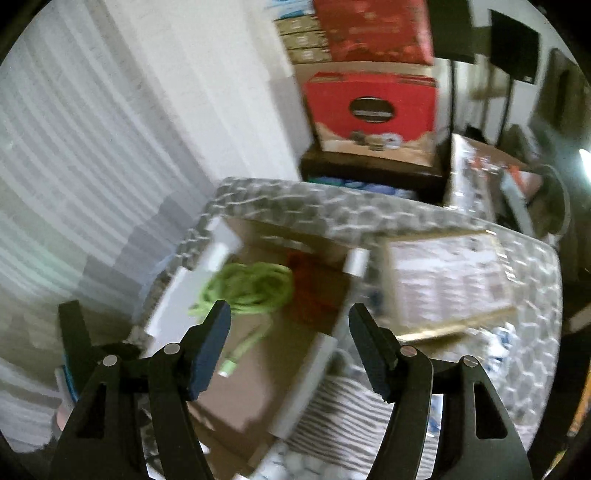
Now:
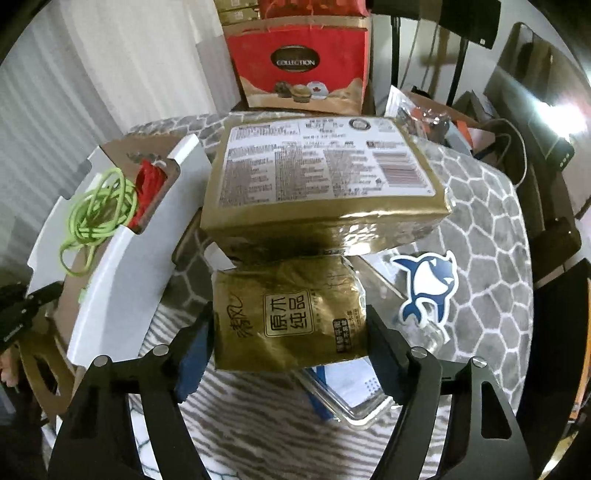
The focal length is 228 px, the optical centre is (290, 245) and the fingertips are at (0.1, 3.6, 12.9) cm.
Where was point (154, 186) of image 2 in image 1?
[309, 275]
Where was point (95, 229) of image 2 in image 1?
[239, 307]
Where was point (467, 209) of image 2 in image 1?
[523, 288]
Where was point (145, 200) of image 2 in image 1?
[304, 289]
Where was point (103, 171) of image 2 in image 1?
[228, 244]
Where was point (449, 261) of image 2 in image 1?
[512, 333]
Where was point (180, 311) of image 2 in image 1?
[341, 377]
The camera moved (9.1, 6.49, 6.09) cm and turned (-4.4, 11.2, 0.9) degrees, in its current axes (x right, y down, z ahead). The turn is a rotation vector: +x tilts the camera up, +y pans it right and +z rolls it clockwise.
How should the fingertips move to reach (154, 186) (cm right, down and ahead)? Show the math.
In image 1: (309, 275)
Lens distortion: too large to triangulate
Depth by eye ~ 16.3 cm
Right of the camera ~ -11.4 cm
Down from the camera ~ -5.0 cm
From the fingertips = (right, down, depth) - fingertips = (-11.4, -5.0, 16.3) - (0.1, 3.6, 12.9) = (-11.5, -8.6, 3.4) cm
Between the fingers? no
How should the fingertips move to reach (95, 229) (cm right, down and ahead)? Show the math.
In image 1: (239, 307)
Lens distortion: too large to triangulate
Depth by eye ~ 16.2 cm
Right of the camera ~ -19.1 cm
Down from the camera ~ -1.6 cm
From the fingertips = (right, down, depth) - fingertips = (-19.1, -1.6, 16.2) - (0.1, 3.6, 12.9) = (-19.2, -5.2, 3.3) cm
Between the fingers? no
